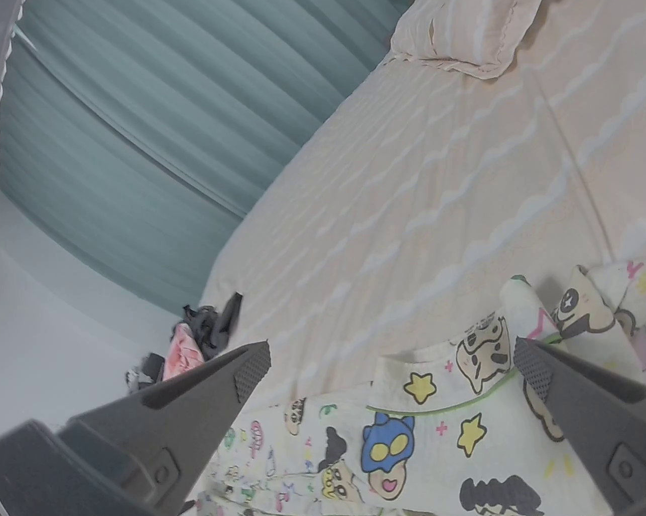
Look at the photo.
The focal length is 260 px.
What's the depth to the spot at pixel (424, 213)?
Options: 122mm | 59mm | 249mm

249mm

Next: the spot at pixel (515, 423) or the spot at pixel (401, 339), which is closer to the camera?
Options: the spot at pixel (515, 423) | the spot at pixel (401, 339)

the spot at pixel (515, 423)

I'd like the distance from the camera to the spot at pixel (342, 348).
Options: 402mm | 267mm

267mm

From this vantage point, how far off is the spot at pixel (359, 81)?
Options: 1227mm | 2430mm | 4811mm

1227mm

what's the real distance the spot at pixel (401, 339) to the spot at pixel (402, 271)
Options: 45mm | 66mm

66mm

